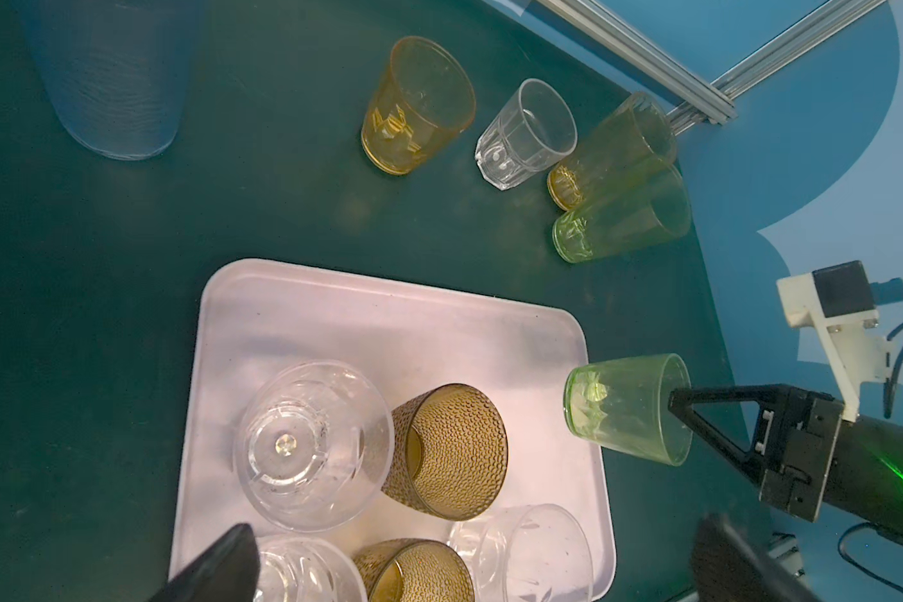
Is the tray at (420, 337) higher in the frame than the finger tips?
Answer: Yes.
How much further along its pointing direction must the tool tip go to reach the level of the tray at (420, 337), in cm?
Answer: Close to 26.1 cm.
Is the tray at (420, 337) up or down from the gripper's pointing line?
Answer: The gripper should go down.
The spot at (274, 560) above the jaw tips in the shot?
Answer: No.
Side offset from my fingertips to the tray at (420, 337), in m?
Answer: Looks like 0.043 m left.
